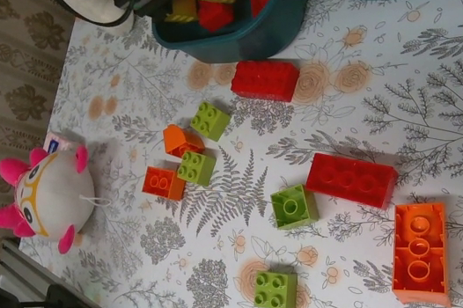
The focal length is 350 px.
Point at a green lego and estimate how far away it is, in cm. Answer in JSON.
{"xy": [210, 121], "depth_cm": 36.4}
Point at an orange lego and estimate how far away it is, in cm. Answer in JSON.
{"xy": [419, 280], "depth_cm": 22.1}
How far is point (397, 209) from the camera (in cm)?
24.8
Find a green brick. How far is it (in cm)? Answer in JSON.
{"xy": [276, 289], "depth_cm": 29.3}
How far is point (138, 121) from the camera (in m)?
0.467
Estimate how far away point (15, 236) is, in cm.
67.3
